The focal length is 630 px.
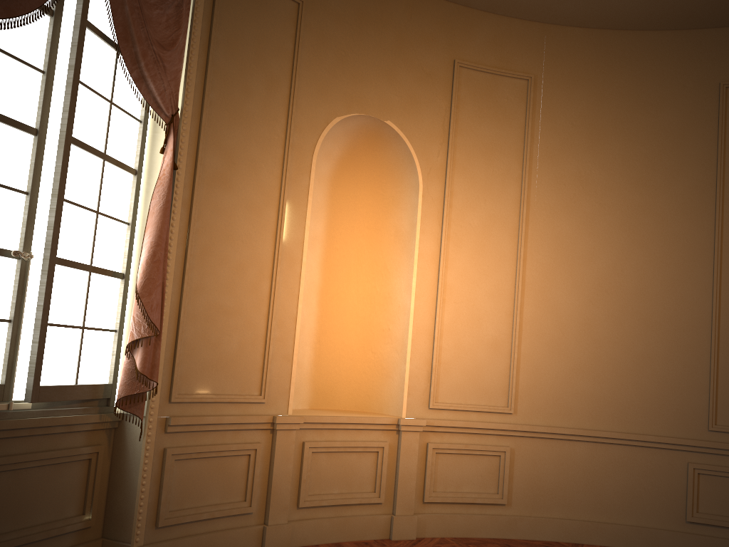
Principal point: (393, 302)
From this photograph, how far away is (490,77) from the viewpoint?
5.24 m

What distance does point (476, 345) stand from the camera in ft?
16.5

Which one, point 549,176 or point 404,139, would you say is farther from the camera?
point 549,176

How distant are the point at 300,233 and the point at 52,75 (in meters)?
1.76

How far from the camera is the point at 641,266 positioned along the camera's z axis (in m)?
5.16

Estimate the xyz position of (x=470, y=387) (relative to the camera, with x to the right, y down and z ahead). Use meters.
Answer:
(0.61, 0.67, 5.00)

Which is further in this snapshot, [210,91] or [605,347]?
[605,347]

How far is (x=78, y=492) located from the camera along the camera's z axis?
3.47 metres

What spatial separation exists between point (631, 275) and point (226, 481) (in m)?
3.50

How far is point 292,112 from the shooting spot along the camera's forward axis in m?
4.36

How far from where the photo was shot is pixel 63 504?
3378 mm

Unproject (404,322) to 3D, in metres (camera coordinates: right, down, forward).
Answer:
(0.08, 0.15, 4.93)

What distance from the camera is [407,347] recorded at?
191 inches

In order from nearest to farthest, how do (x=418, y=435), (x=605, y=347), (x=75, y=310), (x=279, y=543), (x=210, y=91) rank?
(x=75, y=310), (x=210, y=91), (x=279, y=543), (x=418, y=435), (x=605, y=347)

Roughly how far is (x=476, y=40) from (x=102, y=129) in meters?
3.14

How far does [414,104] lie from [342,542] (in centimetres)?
335

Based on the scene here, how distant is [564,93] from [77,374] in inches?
168

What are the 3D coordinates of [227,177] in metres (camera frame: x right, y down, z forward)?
(-1.05, -0.79, 4.00)

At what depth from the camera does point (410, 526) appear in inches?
185

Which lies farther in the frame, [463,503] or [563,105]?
[563,105]

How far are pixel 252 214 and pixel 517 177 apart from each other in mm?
2279

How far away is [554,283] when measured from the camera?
17.0 ft

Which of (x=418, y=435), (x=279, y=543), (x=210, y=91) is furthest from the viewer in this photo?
(x=418, y=435)
